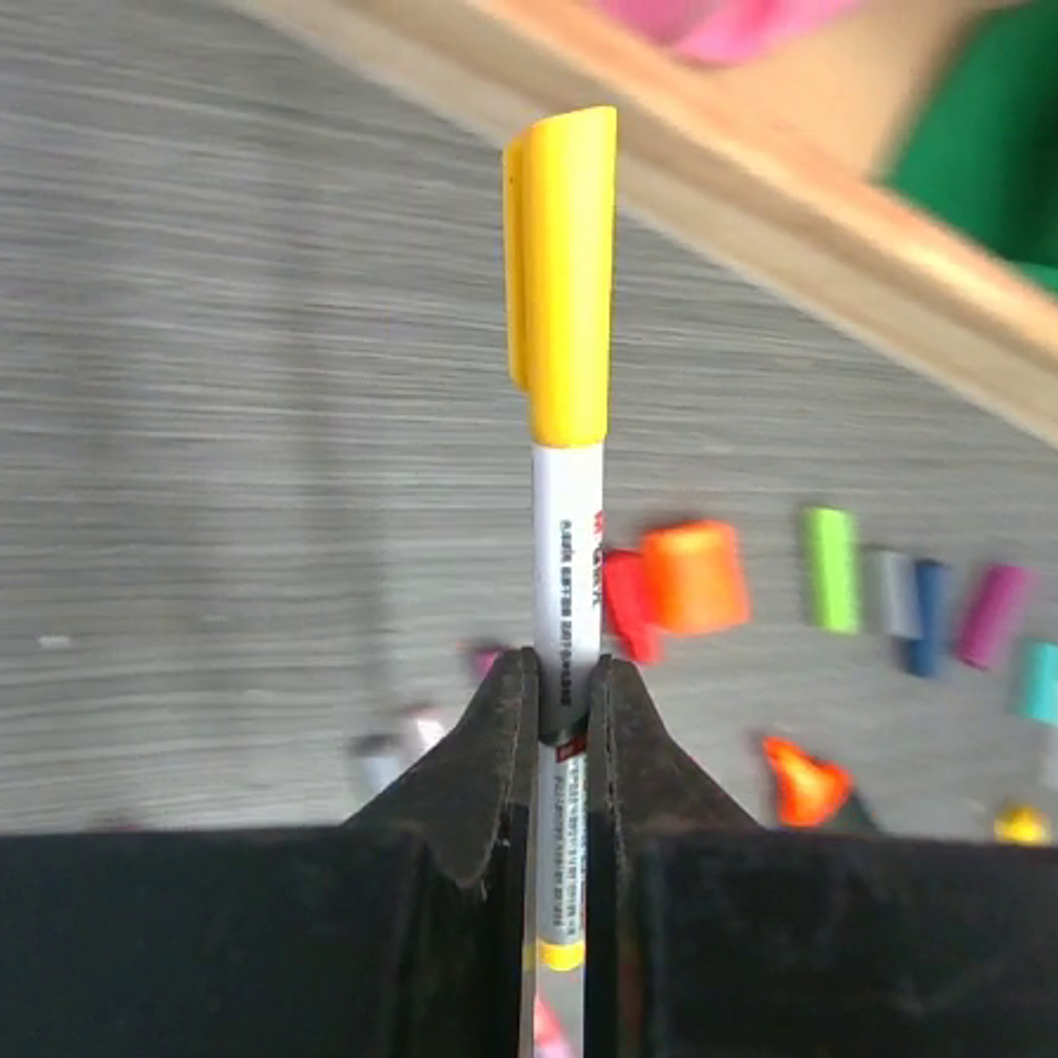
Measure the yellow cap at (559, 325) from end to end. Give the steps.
True size ≈ 3.9 cm
Edge pixels: (559, 116), (559, 447)
Size in the image = 447 − 116 = 331 px
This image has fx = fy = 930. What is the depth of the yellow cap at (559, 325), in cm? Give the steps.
Depth = focal length × true size ÷ size in the image = 930 × 3.9 ÷ 331 = 11.0 cm
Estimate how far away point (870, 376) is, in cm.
32.4
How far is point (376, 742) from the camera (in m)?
0.253
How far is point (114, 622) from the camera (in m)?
0.226
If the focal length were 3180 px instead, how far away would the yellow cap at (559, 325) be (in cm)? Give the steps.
Depth = focal length × true size ÷ size in the image = 3180 × 3.9 ÷ 331 = 37.5 cm
